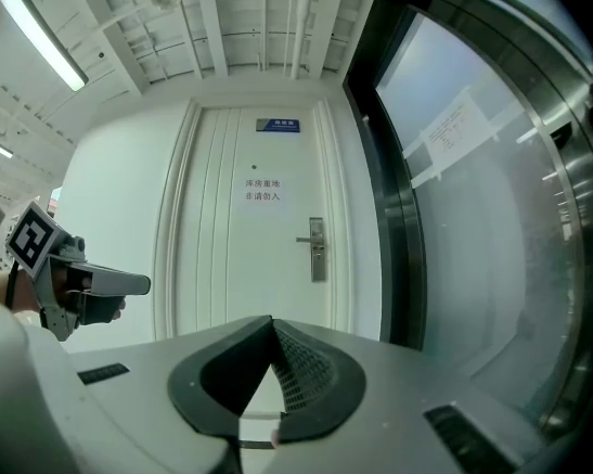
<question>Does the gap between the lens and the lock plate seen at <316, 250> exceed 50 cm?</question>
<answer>yes</answer>
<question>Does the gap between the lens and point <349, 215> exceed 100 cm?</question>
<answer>no</answer>
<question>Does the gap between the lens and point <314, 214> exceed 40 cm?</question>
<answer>yes</answer>
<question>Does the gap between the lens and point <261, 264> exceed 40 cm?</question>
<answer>yes</answer>
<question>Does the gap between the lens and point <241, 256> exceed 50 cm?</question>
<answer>yes</answer>
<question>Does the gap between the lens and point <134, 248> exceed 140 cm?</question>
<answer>no</answer>
